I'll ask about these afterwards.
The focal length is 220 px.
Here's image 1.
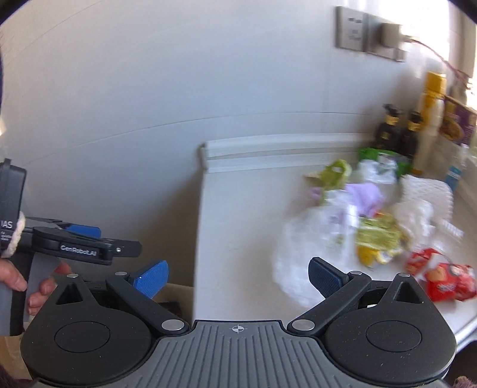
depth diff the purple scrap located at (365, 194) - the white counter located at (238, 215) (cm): -6.4
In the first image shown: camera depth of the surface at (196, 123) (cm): 40.5
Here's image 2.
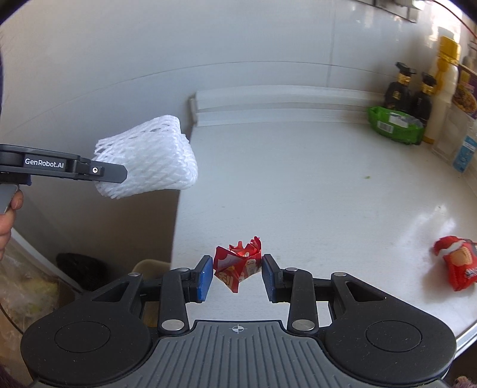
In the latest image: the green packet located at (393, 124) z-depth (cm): 31.1
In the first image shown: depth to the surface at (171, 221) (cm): 57.8
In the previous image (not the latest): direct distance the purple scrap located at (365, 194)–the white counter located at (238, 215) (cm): 20.4
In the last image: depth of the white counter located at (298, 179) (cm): 28.4
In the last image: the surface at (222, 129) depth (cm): 37.3
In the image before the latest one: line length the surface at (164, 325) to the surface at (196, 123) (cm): 40.5
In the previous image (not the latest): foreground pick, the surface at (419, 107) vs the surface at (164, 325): surface at (164, 325)
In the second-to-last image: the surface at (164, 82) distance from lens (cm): 34.1
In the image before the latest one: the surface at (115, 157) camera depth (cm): 43.3
